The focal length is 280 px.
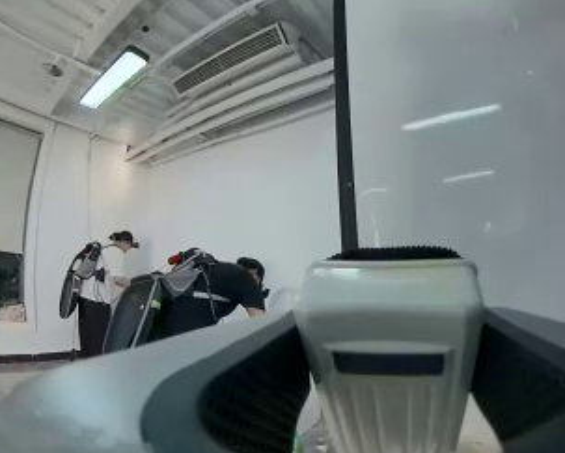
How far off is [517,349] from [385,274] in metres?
0.039

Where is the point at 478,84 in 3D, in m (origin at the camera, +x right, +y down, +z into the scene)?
(0.198, -0.145, 0.218)

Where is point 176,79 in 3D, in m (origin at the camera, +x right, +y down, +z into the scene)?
(-1.010, -1.236, 2.352)

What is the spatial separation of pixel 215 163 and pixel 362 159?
283.2cm

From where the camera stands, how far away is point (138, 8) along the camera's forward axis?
1.645 meters

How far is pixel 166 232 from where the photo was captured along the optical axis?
131.58 inches

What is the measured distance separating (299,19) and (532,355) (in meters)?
2.170

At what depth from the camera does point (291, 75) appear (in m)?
1.867

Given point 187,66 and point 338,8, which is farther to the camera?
point 187,66

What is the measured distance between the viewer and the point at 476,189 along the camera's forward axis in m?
0.225

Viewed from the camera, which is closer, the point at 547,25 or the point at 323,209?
the point at 547,25

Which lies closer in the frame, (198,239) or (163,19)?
(163,19)

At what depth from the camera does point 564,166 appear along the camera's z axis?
0.169 m

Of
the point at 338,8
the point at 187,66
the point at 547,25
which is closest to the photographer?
the point at 547,25

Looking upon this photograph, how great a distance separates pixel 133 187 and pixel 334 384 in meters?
4.274

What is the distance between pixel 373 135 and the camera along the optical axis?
0.959ft

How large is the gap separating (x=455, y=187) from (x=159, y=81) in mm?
2955

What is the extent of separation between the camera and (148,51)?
2105 millimetres

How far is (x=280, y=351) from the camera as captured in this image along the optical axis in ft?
0.264

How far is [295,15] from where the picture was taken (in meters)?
1.629

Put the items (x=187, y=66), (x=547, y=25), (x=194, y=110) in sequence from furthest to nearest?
1. (x=194, y=110)
2. (x=187, y=66)
3. (x=547, y=25)

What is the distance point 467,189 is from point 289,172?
2.163 meters

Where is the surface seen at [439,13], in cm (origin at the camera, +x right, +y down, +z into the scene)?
(17.6, -25.8, 24.1)
